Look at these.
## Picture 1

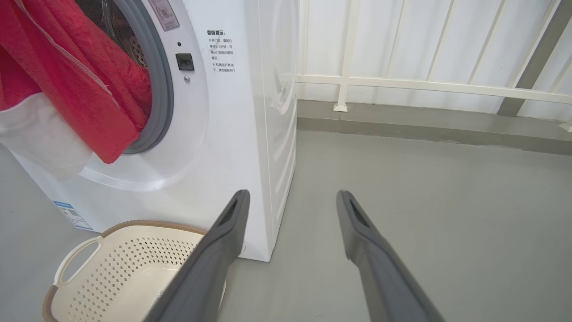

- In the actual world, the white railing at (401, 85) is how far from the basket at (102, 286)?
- They're about 124.0 centimeters apart.
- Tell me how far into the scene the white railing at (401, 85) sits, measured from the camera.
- Roughly 100.2 centimeters from the viewpoint.
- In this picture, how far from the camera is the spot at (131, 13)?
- Looks like 26.3 centimeters.
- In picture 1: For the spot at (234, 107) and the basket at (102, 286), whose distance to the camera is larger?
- The basket at (102, 286) is deeper.
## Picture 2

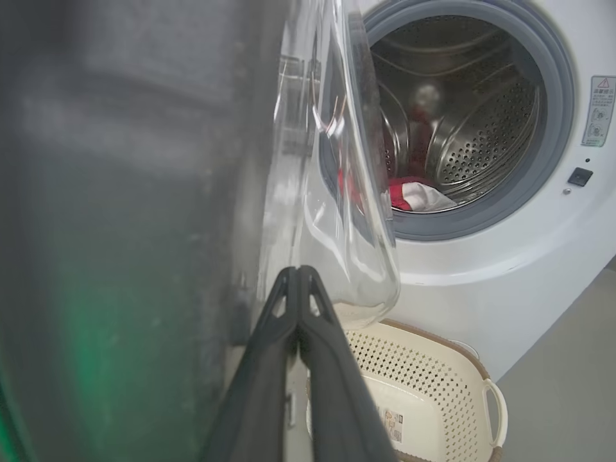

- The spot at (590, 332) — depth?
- I'd estimate 83.6 centimeters.
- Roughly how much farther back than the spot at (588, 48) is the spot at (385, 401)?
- Something like 26.7 centimeters.
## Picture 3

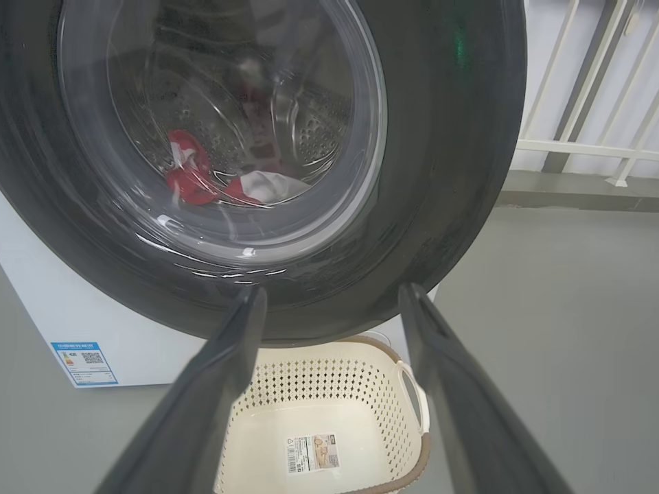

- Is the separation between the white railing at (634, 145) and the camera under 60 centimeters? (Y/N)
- N
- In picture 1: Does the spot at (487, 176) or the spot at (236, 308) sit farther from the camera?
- The farther one is the spot at (487, 176).
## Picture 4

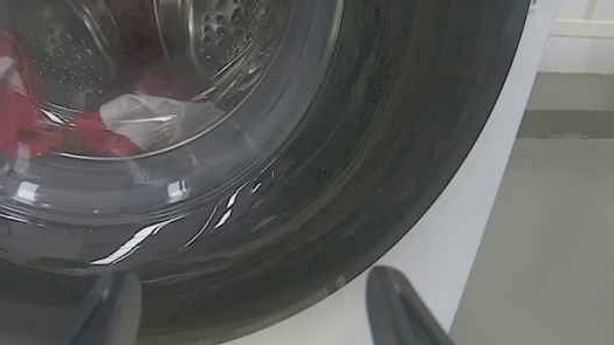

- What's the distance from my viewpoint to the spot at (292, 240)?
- Around 36.6 centimeters.
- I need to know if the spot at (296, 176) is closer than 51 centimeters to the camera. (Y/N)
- Y
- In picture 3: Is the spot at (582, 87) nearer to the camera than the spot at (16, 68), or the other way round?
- the spot at (16, 68)
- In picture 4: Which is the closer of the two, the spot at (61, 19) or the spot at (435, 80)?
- The spot at (435, 80) is closest.
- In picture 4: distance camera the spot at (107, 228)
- That's 38.0 centimeters.
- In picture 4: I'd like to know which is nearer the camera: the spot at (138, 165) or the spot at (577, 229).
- The spot at (138, 165) is nearer.
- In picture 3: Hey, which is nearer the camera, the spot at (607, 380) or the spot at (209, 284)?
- The spot at (209, 284) sits closer.
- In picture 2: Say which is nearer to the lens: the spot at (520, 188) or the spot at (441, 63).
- It's the spot at (520, 188).
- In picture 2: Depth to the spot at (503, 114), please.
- Depth: 65.1 centimeters.
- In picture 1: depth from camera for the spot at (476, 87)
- Estimated at 97.0 centimeters.
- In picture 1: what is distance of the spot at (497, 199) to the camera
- Around 68.4 centimeters.
